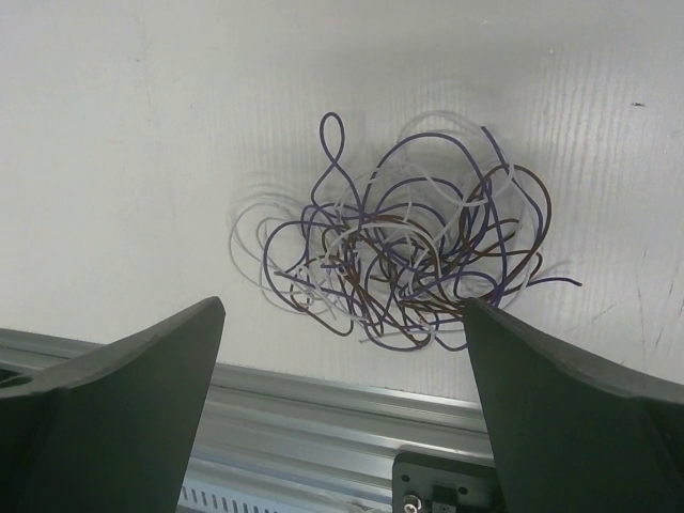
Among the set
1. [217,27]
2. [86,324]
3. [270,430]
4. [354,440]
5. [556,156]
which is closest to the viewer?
[556,156]

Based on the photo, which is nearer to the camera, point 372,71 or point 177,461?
point 177,461

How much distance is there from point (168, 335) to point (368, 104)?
0.189m

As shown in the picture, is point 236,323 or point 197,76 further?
point 236,323

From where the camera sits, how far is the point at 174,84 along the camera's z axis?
28.0 centimetres

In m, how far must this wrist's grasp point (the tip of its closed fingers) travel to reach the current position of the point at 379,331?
0.145

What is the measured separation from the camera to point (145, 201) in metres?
0.314

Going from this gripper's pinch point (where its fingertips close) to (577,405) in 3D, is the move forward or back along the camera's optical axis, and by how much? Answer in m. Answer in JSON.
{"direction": "back", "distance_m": 0.072}

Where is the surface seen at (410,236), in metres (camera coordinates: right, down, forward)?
(0.037, -0.012, 0.253)

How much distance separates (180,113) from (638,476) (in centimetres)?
30.4

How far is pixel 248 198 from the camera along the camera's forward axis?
0.287 meters

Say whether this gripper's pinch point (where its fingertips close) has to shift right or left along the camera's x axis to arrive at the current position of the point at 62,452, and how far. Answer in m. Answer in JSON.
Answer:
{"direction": "left", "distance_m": 0.045}

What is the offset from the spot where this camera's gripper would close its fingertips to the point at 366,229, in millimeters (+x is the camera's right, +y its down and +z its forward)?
(12, -34, 109)

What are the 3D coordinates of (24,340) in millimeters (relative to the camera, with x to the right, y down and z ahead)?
(-328, 86, 410)

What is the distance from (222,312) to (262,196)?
14.5 cm

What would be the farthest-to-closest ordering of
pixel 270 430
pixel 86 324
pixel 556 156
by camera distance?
pixel 86 324 → pixel 270 430 → pixel 556 156

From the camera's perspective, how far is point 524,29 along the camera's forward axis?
0.714 ft

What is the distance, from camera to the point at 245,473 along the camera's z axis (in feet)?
1.195

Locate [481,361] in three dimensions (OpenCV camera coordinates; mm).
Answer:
(42, 33, 131)

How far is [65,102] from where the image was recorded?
31.1 centimetres

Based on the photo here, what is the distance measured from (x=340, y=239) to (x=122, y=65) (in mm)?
202

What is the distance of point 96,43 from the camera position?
290mm

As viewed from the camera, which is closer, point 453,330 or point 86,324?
point 453,330

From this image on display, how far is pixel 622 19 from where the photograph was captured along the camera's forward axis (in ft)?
0.677

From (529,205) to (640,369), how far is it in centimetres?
11.7

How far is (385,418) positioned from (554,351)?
0.774 feet

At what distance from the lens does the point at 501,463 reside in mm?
115
